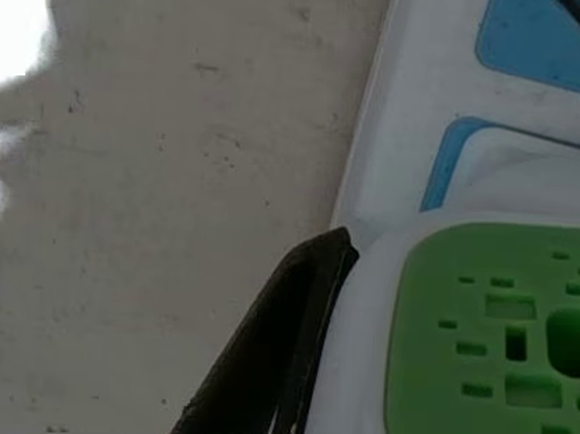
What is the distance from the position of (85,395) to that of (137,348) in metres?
0.017

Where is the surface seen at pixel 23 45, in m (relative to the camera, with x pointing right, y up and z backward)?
(-0.039, 0.026, -0.151)

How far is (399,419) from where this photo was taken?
0.073 m

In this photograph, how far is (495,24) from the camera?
0.367 feet

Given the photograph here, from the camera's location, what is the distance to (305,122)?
15.3 centimetres

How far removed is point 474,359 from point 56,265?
11.1cm

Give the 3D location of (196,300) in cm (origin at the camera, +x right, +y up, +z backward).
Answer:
(-1.7, -1.6, -17.4)

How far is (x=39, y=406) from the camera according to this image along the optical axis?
0.625 feet

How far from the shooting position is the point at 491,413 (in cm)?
7.3

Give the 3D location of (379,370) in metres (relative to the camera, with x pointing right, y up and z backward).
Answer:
(0.008, -0.013, -0.078)

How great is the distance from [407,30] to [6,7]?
65 millimetres

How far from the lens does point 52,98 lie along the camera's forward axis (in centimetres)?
15.5

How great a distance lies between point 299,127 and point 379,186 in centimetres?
3.1

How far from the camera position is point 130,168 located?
16.0cm

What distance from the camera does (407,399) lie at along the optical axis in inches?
2.95

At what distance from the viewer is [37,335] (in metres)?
0.182
